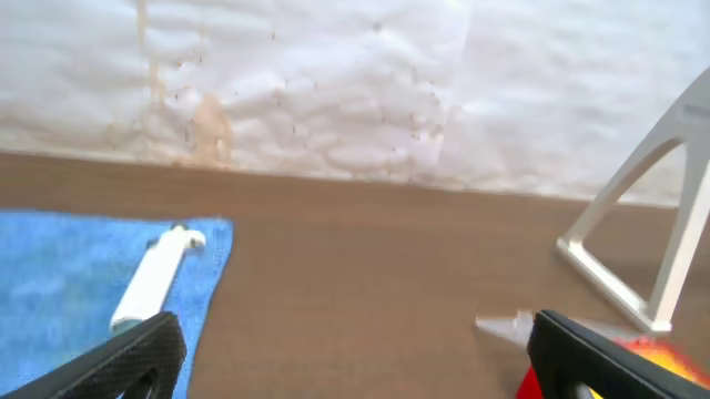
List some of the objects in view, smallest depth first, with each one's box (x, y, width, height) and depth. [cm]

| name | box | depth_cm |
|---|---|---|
| white plastic stand | [110, 224, 96, 107] | 30.4 |
| blue cloth | [0, 212, 233, 186] | 33.3 |
| white plastic stand | [557, 69, 153, 263] | 36.1 |

